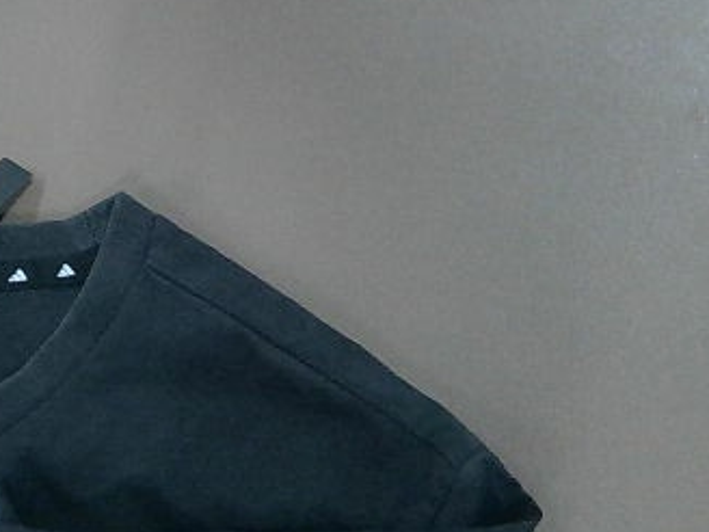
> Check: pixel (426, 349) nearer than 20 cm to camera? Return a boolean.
False
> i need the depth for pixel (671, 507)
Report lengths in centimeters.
About 31.4 cm.
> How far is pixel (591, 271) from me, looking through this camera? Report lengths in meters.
About 0.327 m.
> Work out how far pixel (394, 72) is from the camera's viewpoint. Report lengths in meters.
About 0.345 m.
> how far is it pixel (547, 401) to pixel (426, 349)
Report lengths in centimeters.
About 4.1 cm.
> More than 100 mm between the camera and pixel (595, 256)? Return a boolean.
True
